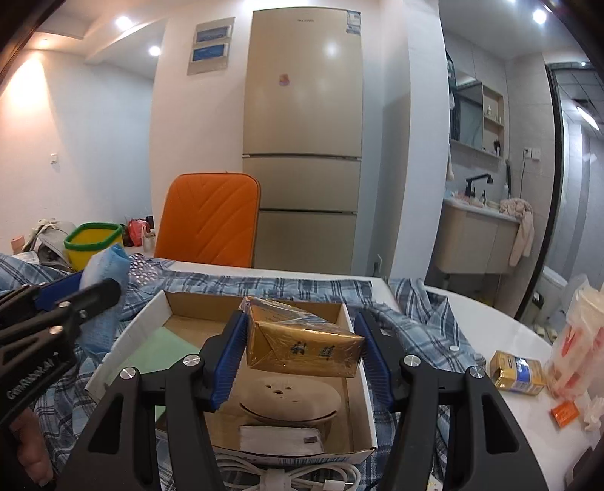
Camera-to-spot at pixel (396, 111) range? Reply in plain English.
Its depth is about 41.2 in.
Taking the spot at pixel (157, 204) as the reference, how far behind it is the spot at pixel (148, 210) in depth? Reply in plain English.
About 48.7 in further away.
In three-dimensional space, how far apart are the spot at pixel (145, 370) and the spot at pixel (148, 210)? Reply in plain English.
Roughly 134.3 in.
